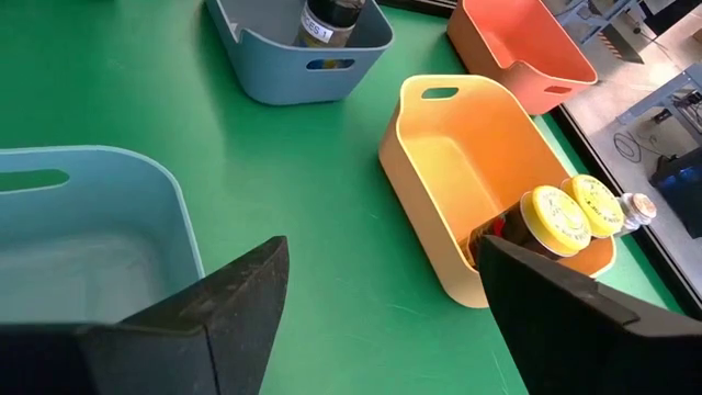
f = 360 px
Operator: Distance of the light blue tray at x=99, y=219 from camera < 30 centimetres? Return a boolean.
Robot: true
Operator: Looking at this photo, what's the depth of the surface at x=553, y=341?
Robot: approximately 7.6 centimetres
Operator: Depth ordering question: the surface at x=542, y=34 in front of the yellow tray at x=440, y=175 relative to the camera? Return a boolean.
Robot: false
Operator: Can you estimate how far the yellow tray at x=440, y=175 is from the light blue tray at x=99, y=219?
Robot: approximately 29.7 centimetres
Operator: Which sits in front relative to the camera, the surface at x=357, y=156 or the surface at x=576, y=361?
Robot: the surface at x=576, y=361
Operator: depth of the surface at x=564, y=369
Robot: approximately 7.3 centimetres
